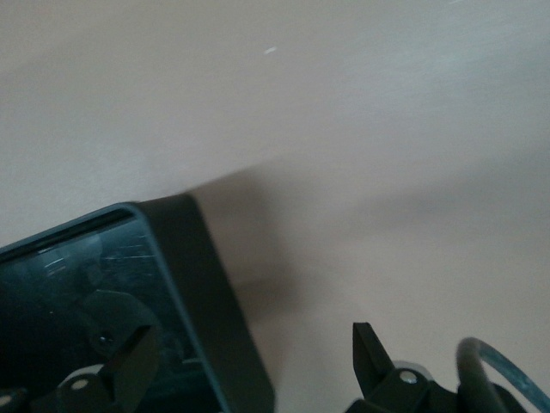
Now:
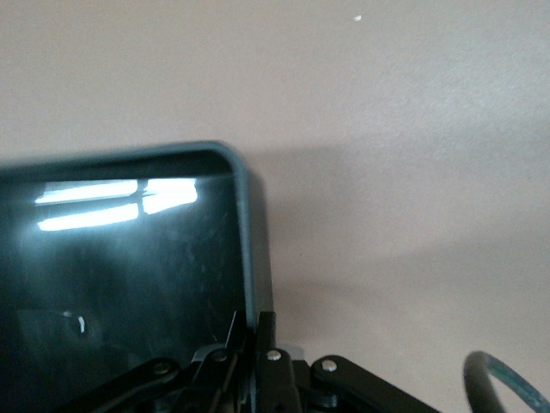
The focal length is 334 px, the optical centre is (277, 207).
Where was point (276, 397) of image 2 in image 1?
on the gripper
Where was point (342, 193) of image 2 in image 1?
[277, 190]
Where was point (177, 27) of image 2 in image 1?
[129, 74]
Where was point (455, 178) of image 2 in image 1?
[365, 169]
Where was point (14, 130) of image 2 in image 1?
[17, 171]
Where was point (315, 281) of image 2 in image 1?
[267, 262]
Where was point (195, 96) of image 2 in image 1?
[152, 127]
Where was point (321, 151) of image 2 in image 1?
[256, 160]
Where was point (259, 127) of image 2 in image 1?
[206, 146]
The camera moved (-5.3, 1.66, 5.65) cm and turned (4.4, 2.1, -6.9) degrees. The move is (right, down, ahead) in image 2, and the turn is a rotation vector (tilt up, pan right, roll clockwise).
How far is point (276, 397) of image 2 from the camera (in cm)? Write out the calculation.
Match in image 1: it moves with the camera, so can't triangulate
Depth by eye ≈ 8.8 cm
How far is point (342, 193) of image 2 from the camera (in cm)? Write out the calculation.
Match in image 1: (277, 190)
Lens distortion: small
With the camera's turn undone = (277, 190) rotated by (-4.4, -2.1, 6.9) degrees = (265, 215)
Disparity in x = 265 - 342 = -77 px
Pixels from centre = 265 - 277 = -12 px
Depth = (focal length · move right - pixels from centre · move ahead) / disparity = (334 · (-5.3) - (-12) · 5.65) / (-77) = (-1770.2 - (-67.8)) / (-77) = -1702.4 / (-77) = 22.1 cm
